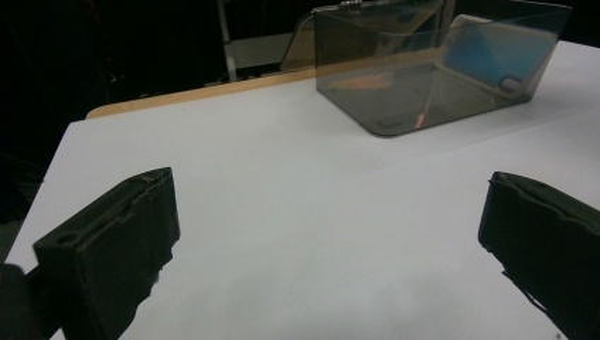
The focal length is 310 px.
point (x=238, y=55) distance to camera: 1.630 meters
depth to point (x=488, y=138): 0.300 meters
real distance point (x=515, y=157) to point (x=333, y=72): 0.201 meters
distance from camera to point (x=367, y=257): 0.191 meters
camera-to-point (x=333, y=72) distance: 0.353 meters
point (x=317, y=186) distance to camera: 0.248 meters
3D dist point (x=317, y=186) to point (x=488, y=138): 0.185 meters
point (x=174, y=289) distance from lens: 0.177 meters
